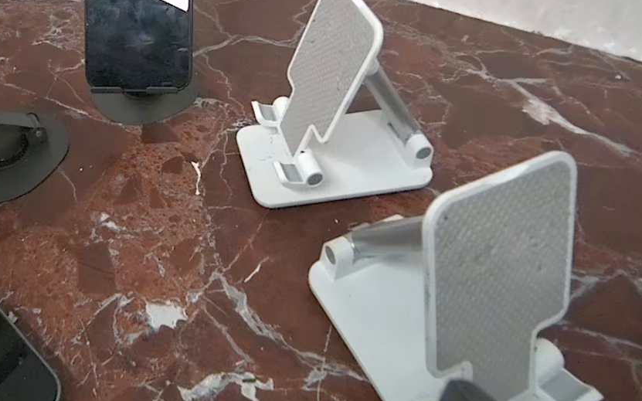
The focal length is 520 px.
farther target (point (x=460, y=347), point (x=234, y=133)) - point (x=234, y=133)
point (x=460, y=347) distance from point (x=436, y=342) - 1.2 centimetres
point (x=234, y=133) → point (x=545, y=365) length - 20.2 centimetres
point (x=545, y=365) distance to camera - 25.2 centimetres
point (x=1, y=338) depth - 23.2 centimetres
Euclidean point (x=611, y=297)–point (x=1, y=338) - 30.1 centimetres
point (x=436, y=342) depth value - 21.0 centimetres
